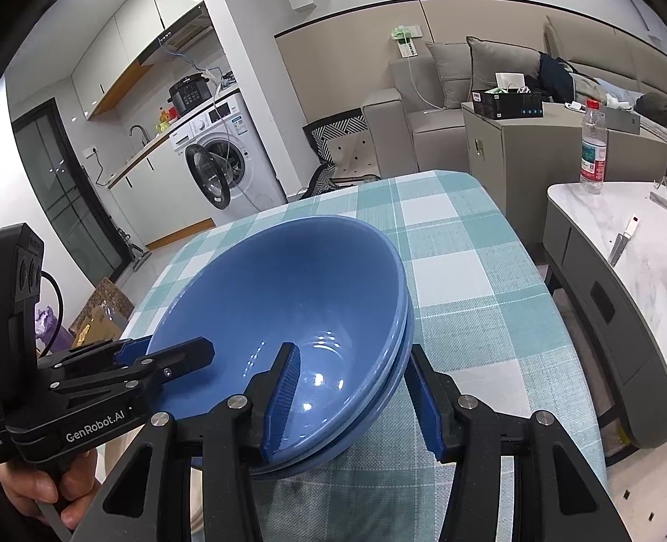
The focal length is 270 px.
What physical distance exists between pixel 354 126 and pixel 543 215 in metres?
1.567

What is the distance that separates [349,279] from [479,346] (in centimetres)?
12.6

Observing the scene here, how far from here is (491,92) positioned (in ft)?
1.606

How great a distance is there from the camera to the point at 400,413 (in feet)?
0.588

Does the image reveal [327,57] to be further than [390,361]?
Yes

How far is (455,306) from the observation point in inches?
9.28

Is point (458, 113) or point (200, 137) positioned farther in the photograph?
point (200, 137)

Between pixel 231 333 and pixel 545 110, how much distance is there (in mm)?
988

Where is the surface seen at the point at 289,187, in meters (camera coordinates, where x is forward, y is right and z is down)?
(1.663, -0.284, -0.537)

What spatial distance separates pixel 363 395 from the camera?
0.085 m

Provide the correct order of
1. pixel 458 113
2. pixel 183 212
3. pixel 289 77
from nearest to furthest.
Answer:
pixel 458 113 → pixel 289 77 → pixel 183 212

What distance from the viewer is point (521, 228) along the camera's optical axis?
0.638m

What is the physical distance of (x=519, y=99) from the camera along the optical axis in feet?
1.539

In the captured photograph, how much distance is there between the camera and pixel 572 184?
17.34 inches

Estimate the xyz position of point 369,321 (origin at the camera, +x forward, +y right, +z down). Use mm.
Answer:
(157, 21, 30)

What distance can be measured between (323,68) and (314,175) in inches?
32.12

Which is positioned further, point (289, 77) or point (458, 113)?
point (289, 77)

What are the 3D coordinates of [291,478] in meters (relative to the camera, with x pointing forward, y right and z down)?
(0.162, -0.036, 0.159)

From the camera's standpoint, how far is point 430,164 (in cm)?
115.4

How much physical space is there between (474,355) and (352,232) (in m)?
0.141

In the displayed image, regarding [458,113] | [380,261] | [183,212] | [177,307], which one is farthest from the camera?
[183,212]

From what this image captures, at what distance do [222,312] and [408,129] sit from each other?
1187mm

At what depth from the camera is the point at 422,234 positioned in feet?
1.094
